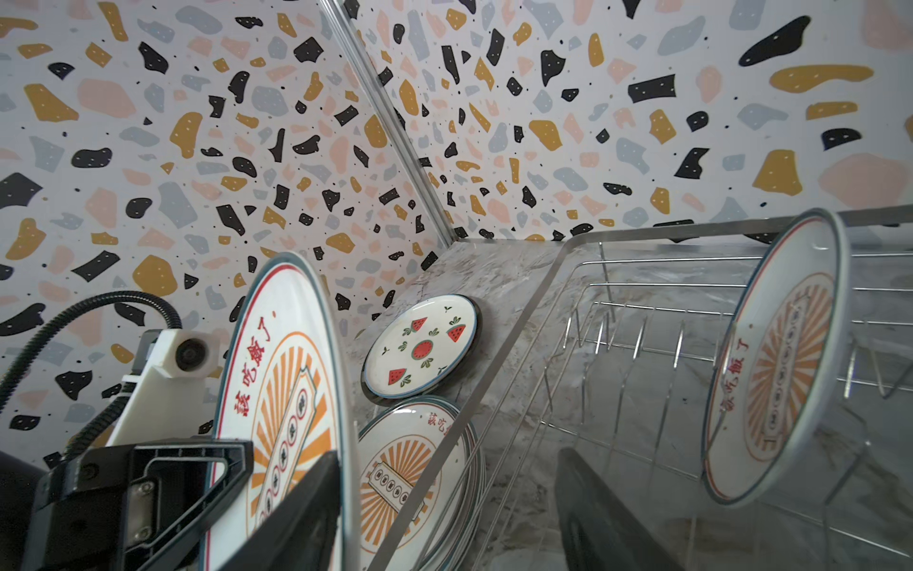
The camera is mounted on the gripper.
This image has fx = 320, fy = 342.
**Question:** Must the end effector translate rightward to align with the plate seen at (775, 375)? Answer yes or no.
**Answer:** yes

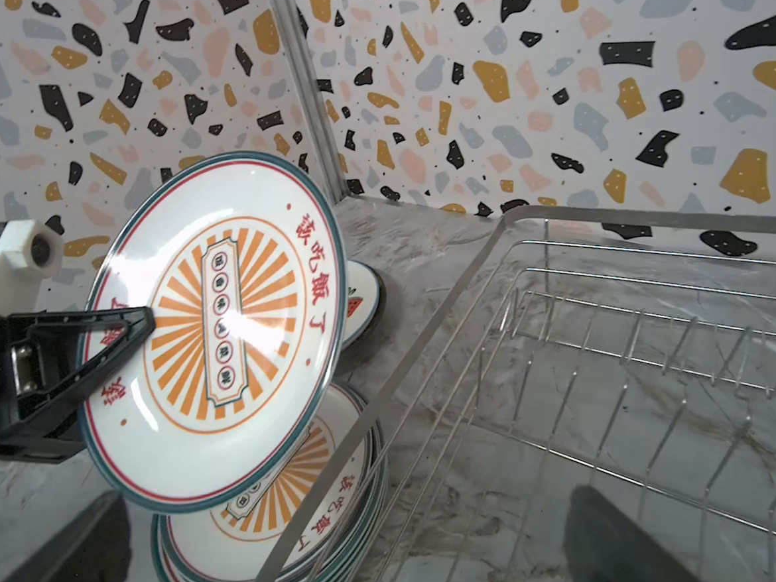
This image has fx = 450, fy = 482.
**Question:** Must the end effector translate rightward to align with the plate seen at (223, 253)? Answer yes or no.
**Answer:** no

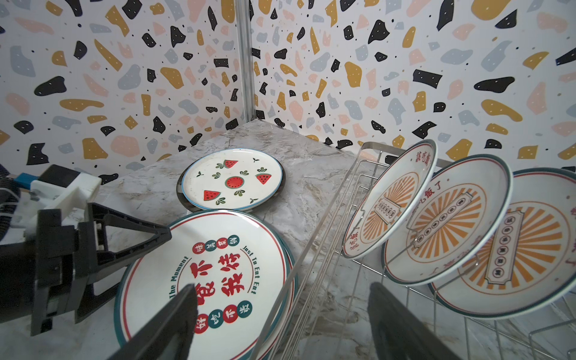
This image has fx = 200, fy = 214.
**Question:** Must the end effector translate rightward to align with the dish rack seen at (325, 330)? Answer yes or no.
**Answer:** yes

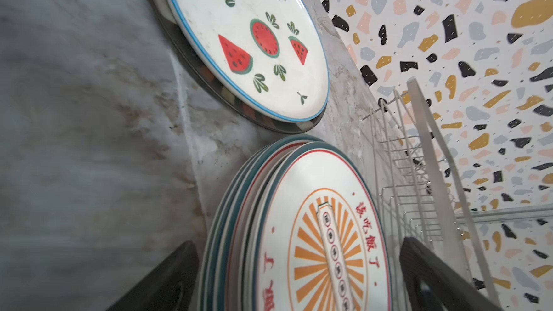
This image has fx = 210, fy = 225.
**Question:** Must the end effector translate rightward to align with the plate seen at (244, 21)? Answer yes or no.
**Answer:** no

